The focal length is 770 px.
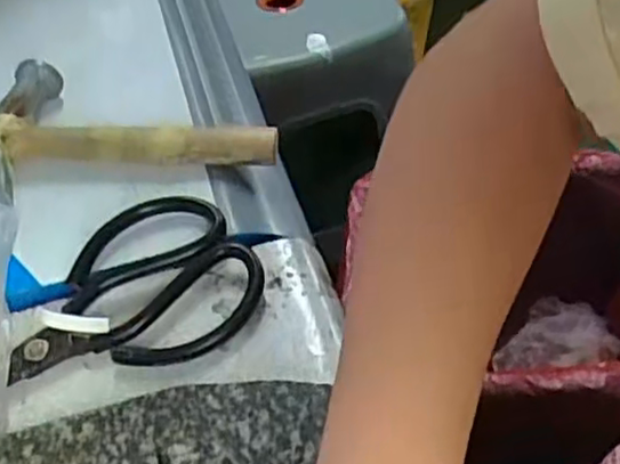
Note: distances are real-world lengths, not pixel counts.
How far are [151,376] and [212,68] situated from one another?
249 mm

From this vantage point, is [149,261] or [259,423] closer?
[259,423]

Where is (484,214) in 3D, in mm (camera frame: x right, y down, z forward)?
(67, -7, 291)

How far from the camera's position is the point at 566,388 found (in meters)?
0.698

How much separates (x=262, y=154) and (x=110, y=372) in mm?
153

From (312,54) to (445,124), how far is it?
73.3cm

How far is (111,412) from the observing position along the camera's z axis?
1.172ft

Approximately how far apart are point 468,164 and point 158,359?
0.618 feet

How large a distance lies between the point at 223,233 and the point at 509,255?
0.638 feet

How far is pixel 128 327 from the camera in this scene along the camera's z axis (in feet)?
1.325

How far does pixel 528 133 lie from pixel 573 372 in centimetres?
48.3

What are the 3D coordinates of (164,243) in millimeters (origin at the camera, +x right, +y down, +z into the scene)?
(-81, 6, 437)

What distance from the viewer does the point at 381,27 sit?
140.8 cm

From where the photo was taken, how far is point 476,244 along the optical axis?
29.0 cm

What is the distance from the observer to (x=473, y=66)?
1.015ft

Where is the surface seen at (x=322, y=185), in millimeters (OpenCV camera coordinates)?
(25, -89, 1467)

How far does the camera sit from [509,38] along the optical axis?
307mm

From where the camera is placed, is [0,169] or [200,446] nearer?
[200,446]

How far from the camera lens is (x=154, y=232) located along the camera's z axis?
0.443 metres

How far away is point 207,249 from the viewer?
424 millimetres
